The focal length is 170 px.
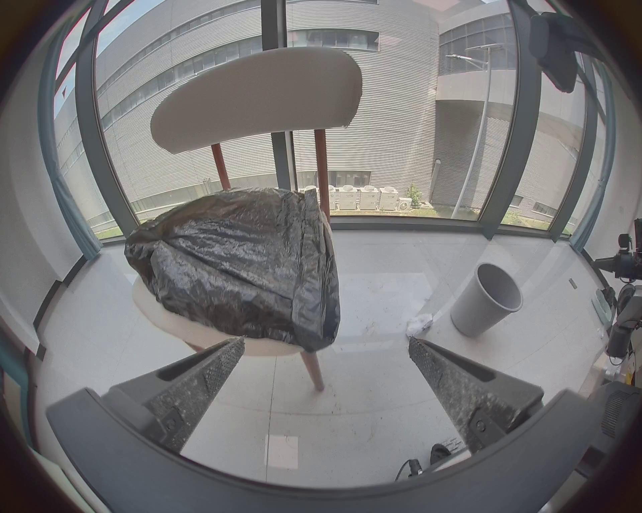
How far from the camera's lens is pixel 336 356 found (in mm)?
558

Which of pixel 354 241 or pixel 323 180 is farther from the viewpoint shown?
pixel 354 241

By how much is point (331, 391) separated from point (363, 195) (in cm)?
95.8

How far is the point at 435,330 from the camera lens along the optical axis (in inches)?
23.71

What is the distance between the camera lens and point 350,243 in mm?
1024

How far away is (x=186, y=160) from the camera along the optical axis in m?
0.762

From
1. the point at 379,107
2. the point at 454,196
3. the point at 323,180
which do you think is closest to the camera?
the point at 323,180

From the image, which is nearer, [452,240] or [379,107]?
[379,107]

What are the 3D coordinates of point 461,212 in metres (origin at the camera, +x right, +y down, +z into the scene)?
(0.964, -0.303, 0.966)

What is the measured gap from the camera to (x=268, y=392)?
0.464 meters

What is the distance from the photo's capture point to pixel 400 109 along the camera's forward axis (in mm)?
661

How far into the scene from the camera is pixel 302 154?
2.687 ft

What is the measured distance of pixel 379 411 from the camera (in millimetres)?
411

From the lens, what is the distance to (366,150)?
2.658 feet

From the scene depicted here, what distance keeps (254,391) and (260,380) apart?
0.045 metres

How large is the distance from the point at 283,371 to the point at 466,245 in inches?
52.74

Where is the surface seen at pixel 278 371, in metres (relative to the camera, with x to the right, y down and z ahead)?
(-0.144, 0.391, 0.518)

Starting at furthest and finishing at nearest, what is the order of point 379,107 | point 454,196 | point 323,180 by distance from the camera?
point 454,196 > point 379,107 > point 323,180

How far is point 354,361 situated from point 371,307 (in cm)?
24.1

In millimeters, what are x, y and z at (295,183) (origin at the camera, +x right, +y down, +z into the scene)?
(-135, -401, 898)

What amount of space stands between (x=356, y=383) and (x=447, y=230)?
3.731 ft

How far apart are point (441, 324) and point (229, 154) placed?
51.38 inches
